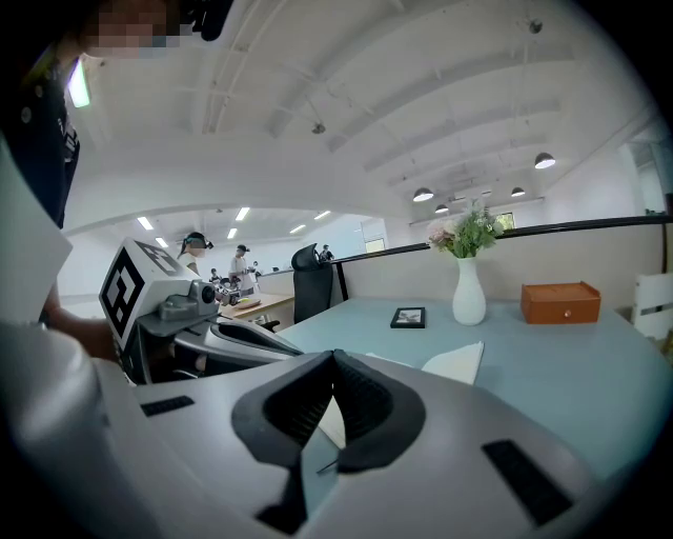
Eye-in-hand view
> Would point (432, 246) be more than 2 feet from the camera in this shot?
No
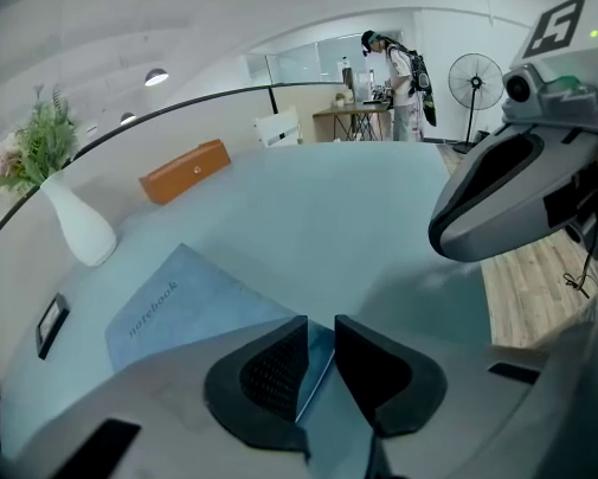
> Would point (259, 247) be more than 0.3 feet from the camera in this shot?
Yes
